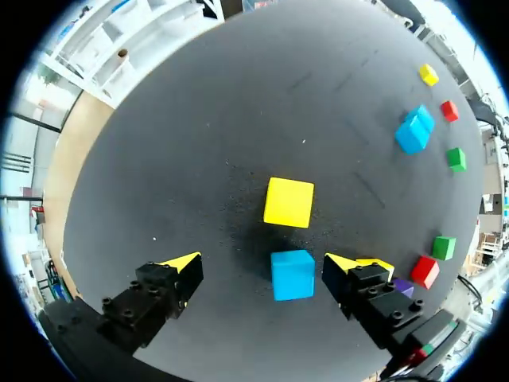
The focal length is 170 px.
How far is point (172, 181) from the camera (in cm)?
14.0
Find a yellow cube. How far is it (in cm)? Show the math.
Pixel: (288, 203)
Opposite edges: (266, 199), (311, 206)
Size in pixels = √((311 − 266)² + (206 − 199)²) = 46 px
True size ≈ 3.1 cm
Depth = focal length × true size ÷ size in pixels = 170 × 3.1 ÷ 46 = 11.5 cm
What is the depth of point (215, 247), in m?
0.14
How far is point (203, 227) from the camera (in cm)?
13.8
